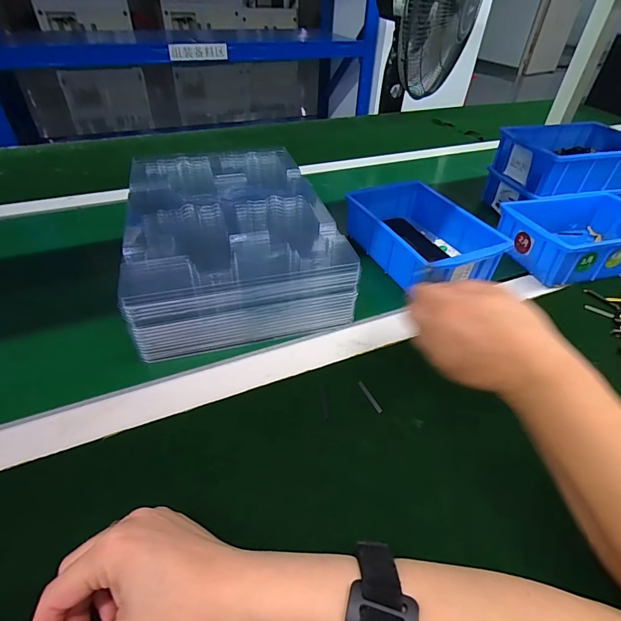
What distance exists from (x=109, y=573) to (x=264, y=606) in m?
0.082

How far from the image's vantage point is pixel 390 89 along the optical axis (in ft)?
3.754

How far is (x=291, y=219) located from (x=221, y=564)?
0.375 m

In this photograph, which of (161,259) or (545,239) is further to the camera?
(545,239)

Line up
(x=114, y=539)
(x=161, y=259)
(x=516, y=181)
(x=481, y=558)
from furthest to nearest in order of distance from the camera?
(x=516, y=181)
(x=161, y=259)
(x=481, y=558)
(x=114, y=539)

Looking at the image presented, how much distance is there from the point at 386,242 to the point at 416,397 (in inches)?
8.25

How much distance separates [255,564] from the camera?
0.680ft

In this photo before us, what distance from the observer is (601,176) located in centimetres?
56.2

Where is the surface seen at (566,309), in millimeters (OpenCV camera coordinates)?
(310, -2, 460)

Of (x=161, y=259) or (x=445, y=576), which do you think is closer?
(x=445, y=576)

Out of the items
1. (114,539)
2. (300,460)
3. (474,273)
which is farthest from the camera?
(474,273)

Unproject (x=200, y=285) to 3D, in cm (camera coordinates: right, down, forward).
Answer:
(-10.5, -2.3, 36.0)

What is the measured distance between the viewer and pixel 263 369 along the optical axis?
14.63 inches

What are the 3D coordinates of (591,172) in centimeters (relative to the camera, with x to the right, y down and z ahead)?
(40.9, -20.1, 55.0)

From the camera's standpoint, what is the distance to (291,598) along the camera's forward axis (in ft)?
0.637

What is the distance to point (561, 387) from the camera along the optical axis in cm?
24.7

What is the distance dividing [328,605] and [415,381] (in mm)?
211

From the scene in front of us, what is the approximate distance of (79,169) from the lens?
677 millimetres

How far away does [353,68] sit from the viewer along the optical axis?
2145 mm

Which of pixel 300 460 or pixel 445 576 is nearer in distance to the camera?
pixel 445 576

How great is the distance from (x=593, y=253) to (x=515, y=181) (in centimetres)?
18.6

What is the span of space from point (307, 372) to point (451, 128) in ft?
2.893

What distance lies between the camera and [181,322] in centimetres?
36.6
